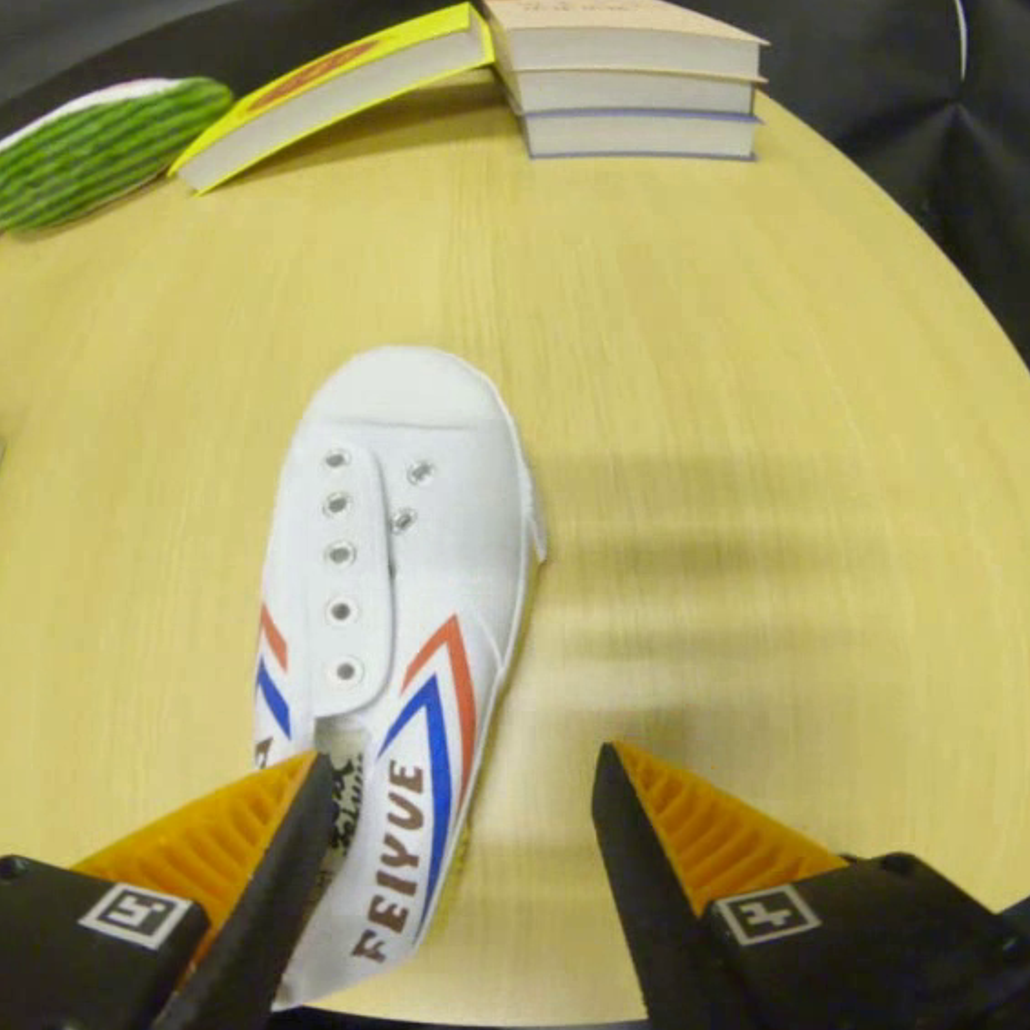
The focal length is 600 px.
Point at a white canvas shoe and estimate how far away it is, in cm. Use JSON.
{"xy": [398, 595], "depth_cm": 16.6}
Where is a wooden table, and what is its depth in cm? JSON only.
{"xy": [777, 467], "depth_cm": 21.1}
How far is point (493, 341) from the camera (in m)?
0.25
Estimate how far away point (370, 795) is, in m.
0.14
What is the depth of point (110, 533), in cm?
25.1
